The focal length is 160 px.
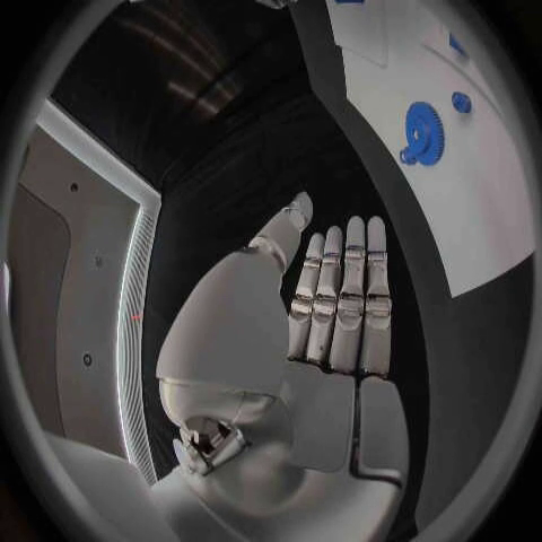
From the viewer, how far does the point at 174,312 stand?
1.00 m

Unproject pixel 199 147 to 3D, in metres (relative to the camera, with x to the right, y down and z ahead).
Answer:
(-0.658, -0.892, 1.114)

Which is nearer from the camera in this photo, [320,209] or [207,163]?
[320,209]

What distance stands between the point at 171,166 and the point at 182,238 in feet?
2.31

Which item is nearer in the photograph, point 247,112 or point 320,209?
point 320,209

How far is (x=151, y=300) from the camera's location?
3.958 feet

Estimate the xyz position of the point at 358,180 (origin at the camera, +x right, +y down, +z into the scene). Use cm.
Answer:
(40.7, -34.9, 61.3)

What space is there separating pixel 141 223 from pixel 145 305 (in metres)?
0.71

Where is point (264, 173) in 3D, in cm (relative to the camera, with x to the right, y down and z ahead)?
(-4.8, -47.1, 84.6)

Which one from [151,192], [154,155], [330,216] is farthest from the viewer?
[151,192]

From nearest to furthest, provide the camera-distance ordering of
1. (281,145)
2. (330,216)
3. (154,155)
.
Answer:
(330,216)
(281,145)
(154,155)

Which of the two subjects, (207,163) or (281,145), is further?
(207,163)

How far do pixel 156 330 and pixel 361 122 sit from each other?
1663 millimetres

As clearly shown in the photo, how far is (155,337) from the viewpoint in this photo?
3.645 ft

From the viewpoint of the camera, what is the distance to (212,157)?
1.11 metres

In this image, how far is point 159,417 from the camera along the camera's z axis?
897 millimetres

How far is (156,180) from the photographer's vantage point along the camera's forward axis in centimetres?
128.5

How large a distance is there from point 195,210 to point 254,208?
56.1 cm

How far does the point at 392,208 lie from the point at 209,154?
1419mm

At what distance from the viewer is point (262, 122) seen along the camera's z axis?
0.94 meters

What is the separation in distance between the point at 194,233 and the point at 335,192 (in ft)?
3.13

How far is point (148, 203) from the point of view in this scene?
1302 millimetres

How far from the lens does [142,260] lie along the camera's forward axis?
4.229 feet
